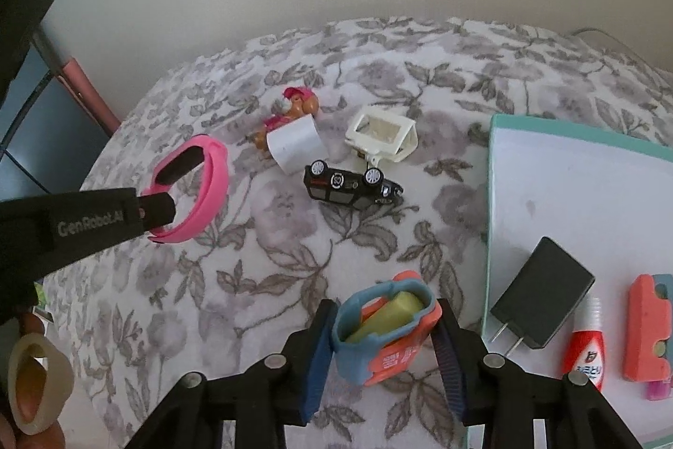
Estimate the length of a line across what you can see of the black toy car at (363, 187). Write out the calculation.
Actual span ≈ 7.2 cm
Endpoints: (304, 180), (402, 193)
Span in pixels = √((402 - 304)² + (193 - 180)²) = 99 px
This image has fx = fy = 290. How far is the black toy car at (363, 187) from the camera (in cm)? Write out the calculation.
Distance = focal length × actual span / span in pixels = 290 × 7.2 / 99 = 21.1 cm
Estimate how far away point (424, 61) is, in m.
0.29
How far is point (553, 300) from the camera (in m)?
0.13
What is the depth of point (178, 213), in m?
0.26
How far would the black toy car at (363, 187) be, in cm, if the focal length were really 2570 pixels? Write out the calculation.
Distance = focal length × actual span / span in pixels = 2570 × 7.2 / 99 = 186.9 cm
